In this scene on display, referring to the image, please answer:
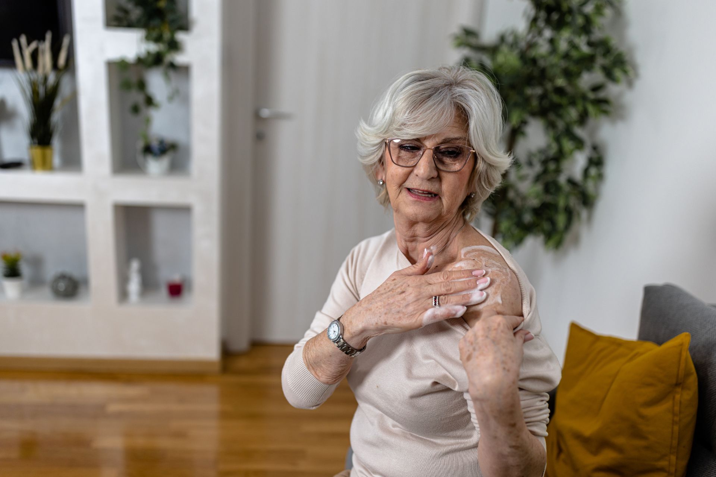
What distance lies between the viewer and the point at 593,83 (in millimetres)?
2053

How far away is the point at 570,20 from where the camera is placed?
191cm

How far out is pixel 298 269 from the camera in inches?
116

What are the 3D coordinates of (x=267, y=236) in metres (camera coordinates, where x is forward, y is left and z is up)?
(2.88, 0.48, 0.01)

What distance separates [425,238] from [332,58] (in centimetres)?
181

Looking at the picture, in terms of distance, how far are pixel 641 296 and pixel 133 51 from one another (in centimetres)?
216

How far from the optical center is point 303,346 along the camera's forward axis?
3.84 feet

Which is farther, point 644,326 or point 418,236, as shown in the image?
point 644,326

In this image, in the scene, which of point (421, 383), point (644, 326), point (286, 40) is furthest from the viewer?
point (286, 40)

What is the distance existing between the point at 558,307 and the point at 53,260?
7.95 feet

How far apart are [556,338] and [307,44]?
1.80 meters

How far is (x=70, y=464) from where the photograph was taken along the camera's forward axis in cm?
192

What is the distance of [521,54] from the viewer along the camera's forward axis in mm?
2111

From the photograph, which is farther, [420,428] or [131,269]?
[131,269]

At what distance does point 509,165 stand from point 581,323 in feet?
4.16

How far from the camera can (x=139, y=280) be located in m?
2.61

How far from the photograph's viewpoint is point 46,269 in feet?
8.96

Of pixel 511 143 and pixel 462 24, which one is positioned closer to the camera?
pixel 511 143

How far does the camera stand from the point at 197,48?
2283mm

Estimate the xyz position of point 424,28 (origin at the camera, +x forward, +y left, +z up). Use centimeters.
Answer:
(271, -33, 105)

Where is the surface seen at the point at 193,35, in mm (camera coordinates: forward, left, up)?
(2271, 688, 850)

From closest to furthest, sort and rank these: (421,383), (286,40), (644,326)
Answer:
1. (421,383)
2. (644,326)
3. (286,40)

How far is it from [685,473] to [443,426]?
0.48 m
